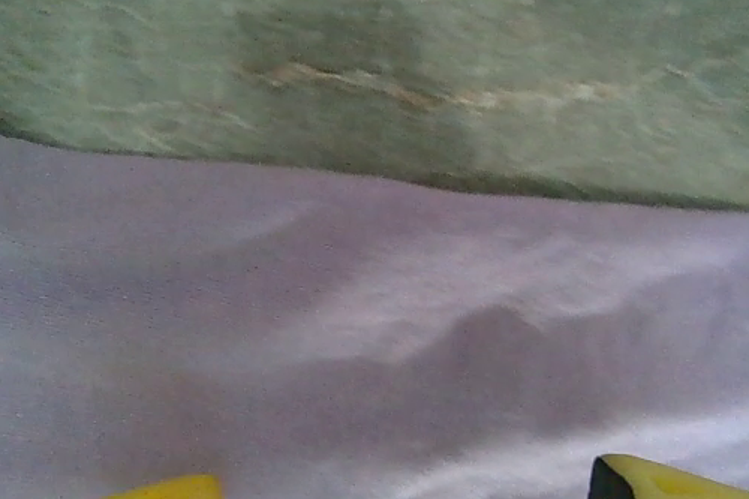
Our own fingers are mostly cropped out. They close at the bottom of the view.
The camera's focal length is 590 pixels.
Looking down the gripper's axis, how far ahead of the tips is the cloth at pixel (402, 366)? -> 2.1 centimeters
